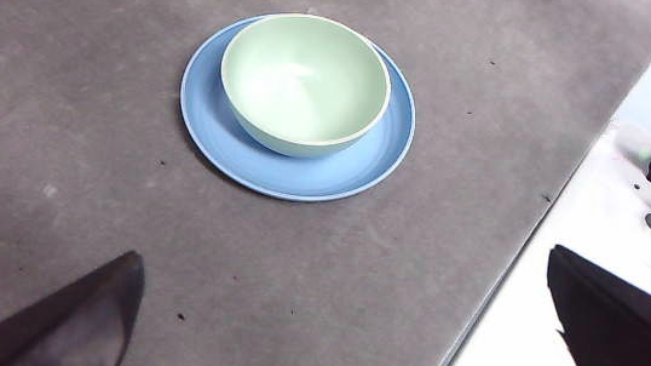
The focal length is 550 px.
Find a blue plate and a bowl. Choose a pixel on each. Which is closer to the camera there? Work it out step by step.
Blue plate: at (353, 170), depth ~ 45.8 cm
Bowl: at (305, 79), depth ~ 50.5 cm
Comparison: 45.8 < 50.5
Answer: blue plate
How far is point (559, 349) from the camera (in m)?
0.416
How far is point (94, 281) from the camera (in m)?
0.105
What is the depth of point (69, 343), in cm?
9.5
